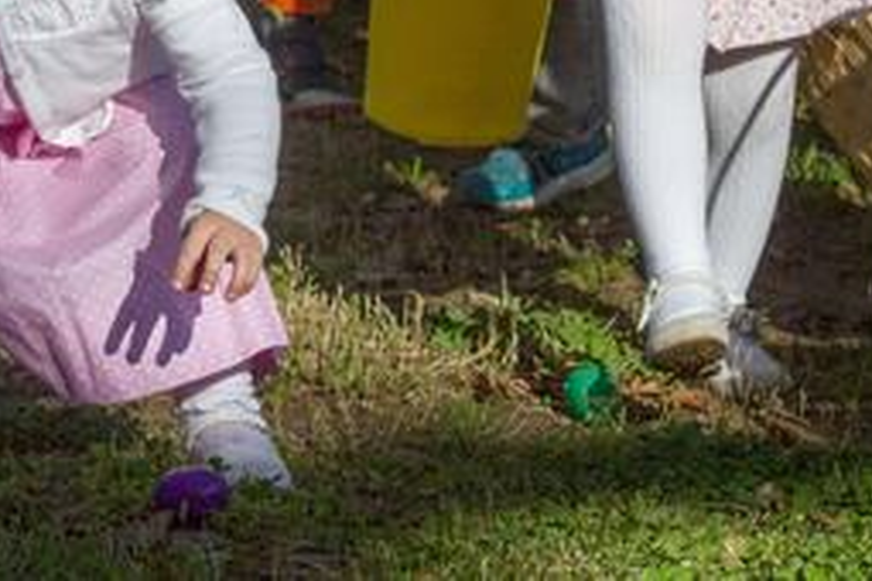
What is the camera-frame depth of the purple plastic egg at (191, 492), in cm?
683.6
